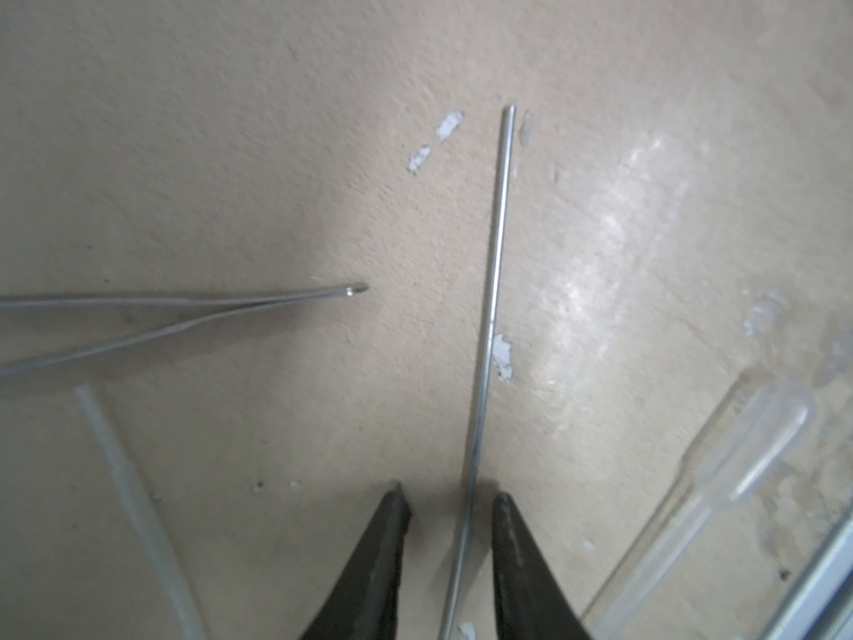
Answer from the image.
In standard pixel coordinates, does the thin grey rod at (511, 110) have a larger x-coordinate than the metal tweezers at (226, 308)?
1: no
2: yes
2

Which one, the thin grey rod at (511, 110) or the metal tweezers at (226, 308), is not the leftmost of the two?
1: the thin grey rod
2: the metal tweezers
1

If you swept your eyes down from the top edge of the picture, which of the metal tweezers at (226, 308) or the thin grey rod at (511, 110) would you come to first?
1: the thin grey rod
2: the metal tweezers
1

